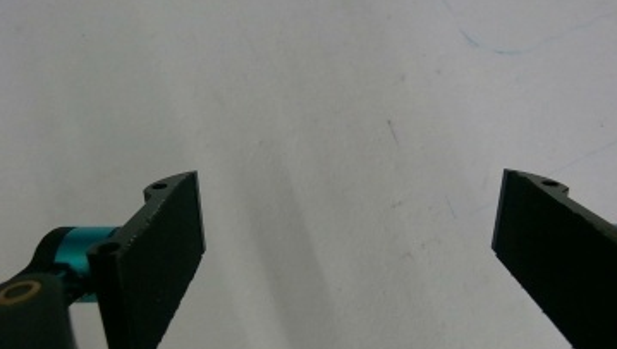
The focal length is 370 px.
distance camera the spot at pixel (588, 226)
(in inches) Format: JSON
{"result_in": 2.9}
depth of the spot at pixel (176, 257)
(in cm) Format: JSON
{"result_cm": 8.6}
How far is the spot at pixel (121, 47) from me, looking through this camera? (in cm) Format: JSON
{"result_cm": 19.2}
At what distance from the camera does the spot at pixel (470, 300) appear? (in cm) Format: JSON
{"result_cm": 20.4}
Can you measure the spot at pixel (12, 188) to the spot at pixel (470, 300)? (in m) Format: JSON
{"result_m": 0.242}
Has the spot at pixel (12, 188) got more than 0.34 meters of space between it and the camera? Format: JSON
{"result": false}
